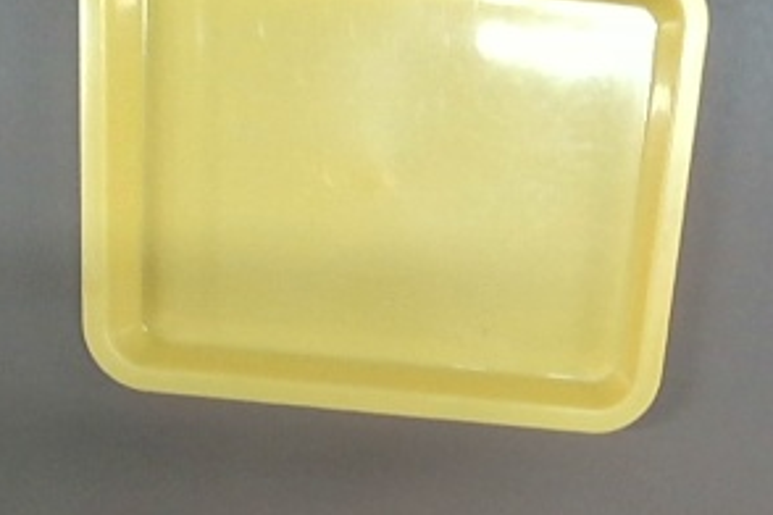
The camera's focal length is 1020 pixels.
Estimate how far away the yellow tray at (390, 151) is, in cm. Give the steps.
Real span ≈ 33.1 cm
Opposite edges: (82, 138), (684, 198)
Apparent span = √((684 − 82)² + (198 − 138)²) = 605 px
Distance from the camera = focal length × real span ÷ apparent span = 1020 × 33.1 ÷ 605 = 55.8 cm
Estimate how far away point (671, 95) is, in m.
0.555
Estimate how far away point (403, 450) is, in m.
0.623
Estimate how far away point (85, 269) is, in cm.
56.9
